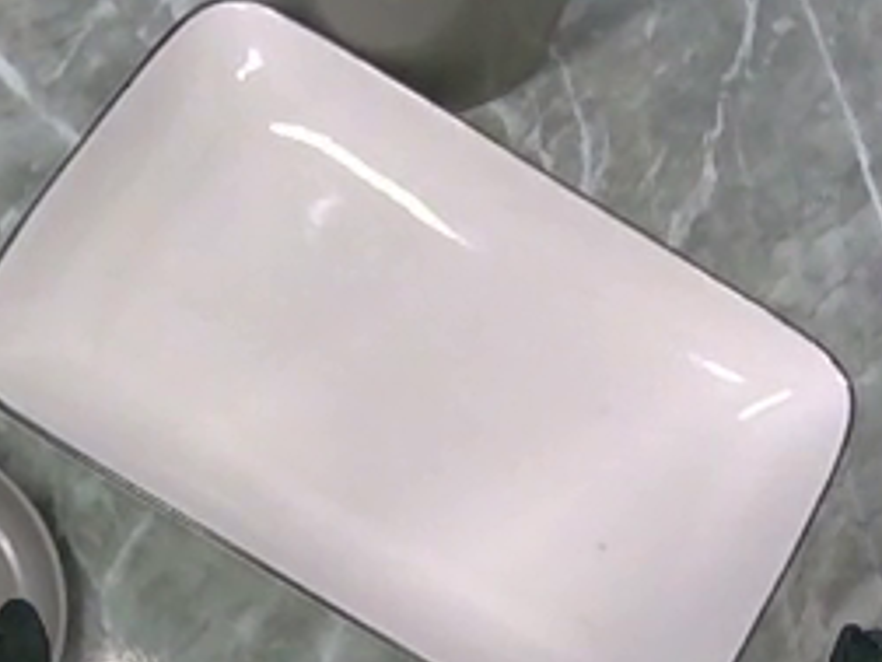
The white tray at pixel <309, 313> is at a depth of 0.433 m.
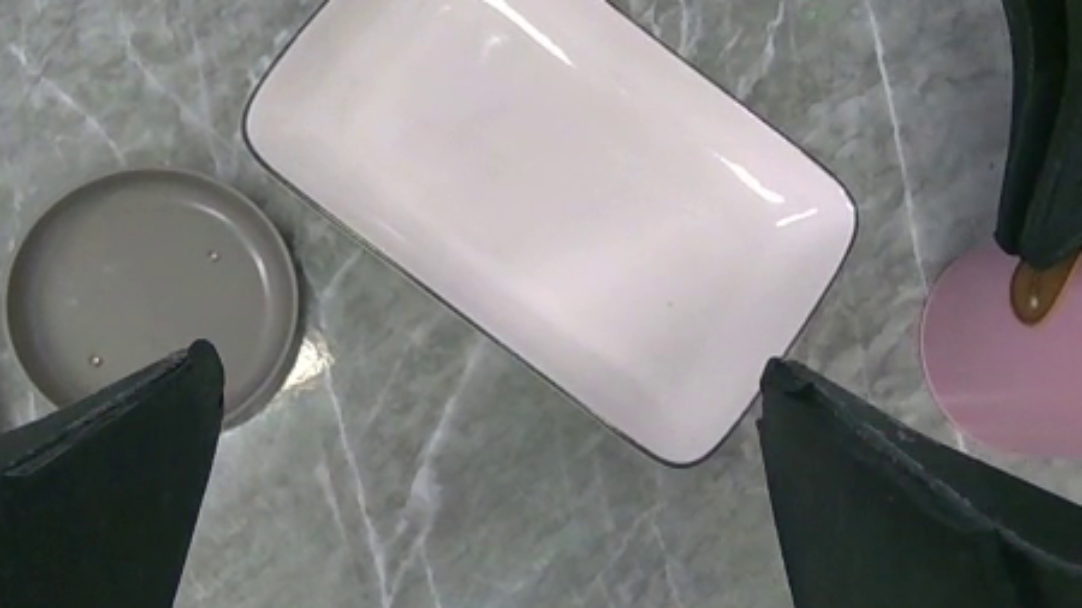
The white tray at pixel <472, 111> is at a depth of 0.425 m.
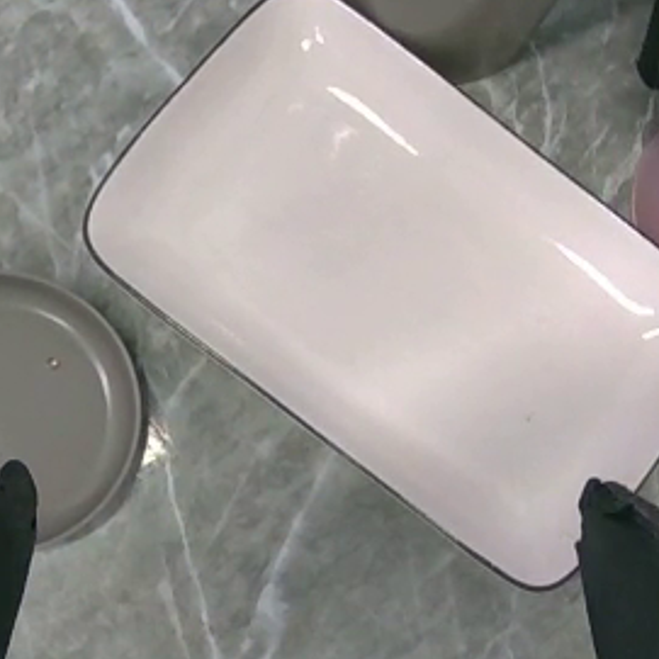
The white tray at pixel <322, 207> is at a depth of 0.409 m.
